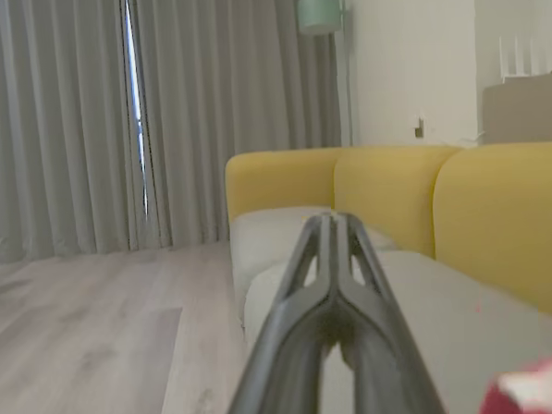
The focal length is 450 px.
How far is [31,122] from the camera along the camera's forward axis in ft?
10.639

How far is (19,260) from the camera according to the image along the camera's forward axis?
10.923ft

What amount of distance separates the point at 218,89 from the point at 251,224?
5.233 feet

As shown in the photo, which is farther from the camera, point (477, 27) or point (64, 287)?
point (64, 287)

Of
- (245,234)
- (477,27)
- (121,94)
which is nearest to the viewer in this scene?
(477,27)

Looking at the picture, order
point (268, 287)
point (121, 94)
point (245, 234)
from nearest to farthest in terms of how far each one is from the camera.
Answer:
point (268, 287), point (245, 234), point (121, 94)

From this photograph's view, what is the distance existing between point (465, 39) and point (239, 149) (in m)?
2.047

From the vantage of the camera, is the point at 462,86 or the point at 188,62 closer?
the point at 462,86

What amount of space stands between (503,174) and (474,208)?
14.6 cm

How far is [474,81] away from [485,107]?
0.113m

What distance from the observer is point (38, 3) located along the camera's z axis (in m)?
3.159

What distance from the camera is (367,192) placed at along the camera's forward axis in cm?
200.8

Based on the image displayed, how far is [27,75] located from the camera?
3200mm

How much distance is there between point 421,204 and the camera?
1511mm

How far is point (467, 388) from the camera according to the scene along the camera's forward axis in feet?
1.933

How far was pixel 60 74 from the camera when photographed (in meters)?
3.222

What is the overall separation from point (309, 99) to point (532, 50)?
2.054 meters

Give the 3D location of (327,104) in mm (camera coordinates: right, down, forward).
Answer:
(407, -805, 3511)

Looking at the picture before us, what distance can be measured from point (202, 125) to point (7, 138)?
50.49 inches

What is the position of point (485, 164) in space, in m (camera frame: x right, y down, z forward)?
(0.572, -0.115, 1.176)

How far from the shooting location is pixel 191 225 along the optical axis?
345.9 cm

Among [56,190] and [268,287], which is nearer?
[268,287]

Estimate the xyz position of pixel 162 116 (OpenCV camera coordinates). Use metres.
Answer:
(-0.809, -0.652, 3.350)
